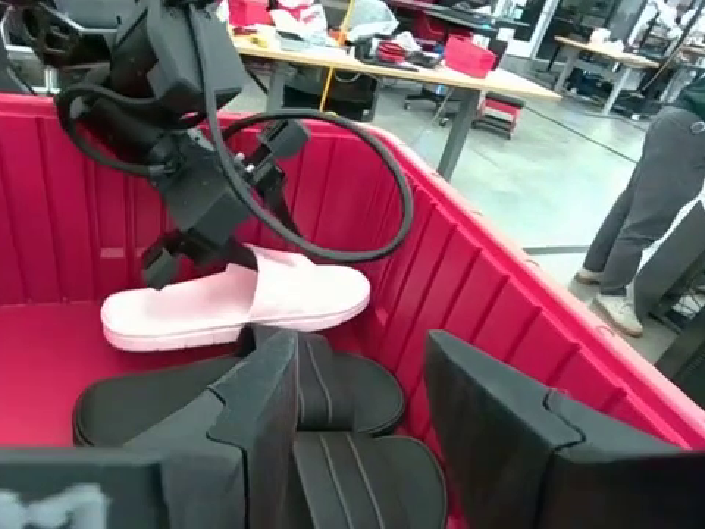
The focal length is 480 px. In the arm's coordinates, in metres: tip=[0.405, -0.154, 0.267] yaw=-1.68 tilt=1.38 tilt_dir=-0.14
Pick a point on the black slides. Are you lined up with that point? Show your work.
Black slides: at (326, 397)
Going straight down, the gripper lands: below the image
Error right in the image ≈ 0.037 m
Error up in the image ≈ 0.180 m
Image right, in the arm's axes = (cos(yaw), sin(yaw)) = (cos(-1.68), sin(-1.68)) = (-0.109, -0.994)
Image up, in the arm's axes = (-sin(yaw), cos(yaw)) = (0.994, -0.109)
Move = error right · image right + error up · image up = 0.037 · (-0.109, -0.994) + 0.180 · (0.994, -0.109) = (0.175, -0.056) m
New position = tip + move = (0.405, -0.154) + (0.175, -0.056) = (0.580, -0.210) m
Distance to move = √(0.175² + (-0.056)²) = 0.184 m
Lined up (within 0.02 m)? 0.184 ≥ 0.02, so no
